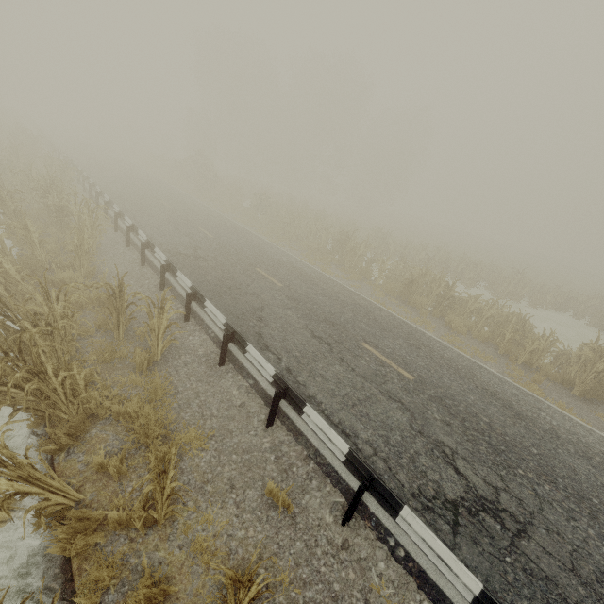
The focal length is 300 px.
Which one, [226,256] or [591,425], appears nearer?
[591,425]

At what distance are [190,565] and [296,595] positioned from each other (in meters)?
1.33

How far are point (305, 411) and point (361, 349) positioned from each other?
3908 mm

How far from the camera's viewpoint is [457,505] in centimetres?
498

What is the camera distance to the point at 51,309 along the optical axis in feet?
18.3

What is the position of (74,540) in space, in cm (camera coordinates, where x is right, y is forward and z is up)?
(-269, 357, -281)

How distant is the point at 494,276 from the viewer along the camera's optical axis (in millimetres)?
21422

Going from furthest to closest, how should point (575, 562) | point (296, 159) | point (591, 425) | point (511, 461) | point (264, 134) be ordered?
point (264, 134)
point (296, 159)
point (591, 425)
point (511, 461)
point (575, 562)

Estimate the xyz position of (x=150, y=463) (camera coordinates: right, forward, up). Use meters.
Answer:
(-2.31, 4.61, -2.47)

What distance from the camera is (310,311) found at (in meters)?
10.2

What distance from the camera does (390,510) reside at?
416 cm

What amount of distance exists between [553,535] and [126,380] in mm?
7901

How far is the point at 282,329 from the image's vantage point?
8.72 m

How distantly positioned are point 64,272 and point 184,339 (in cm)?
409

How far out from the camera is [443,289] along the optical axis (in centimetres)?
1390

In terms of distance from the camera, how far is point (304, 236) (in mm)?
21188

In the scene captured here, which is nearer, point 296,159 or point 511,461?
point 511,461

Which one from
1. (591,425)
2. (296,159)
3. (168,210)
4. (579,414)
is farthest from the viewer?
(296,159)

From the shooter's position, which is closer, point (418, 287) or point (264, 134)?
point (418, 287)
